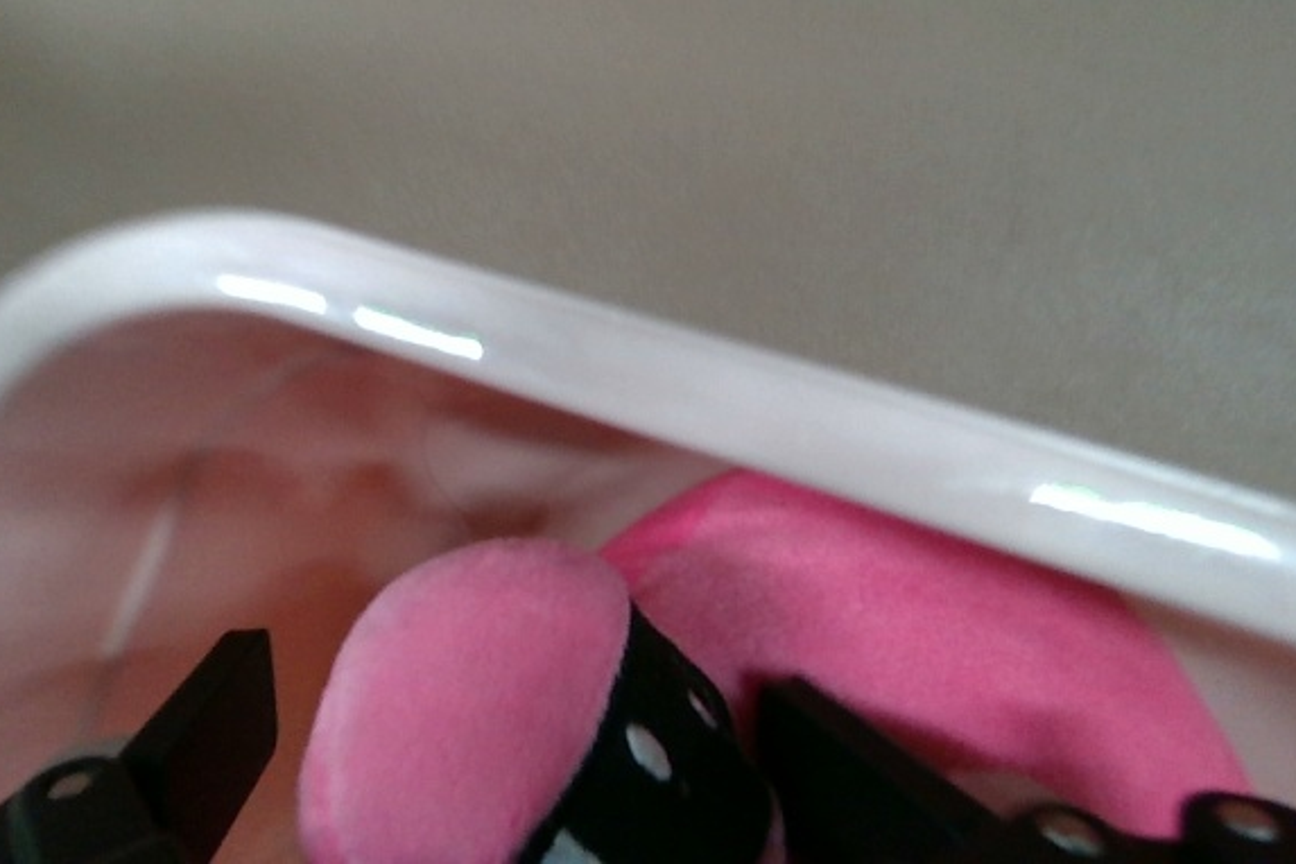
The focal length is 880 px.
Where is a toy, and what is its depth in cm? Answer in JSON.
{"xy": [469, 681], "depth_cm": 12.1}
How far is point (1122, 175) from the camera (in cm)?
22.1
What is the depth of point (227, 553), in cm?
19.8
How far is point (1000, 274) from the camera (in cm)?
22.7
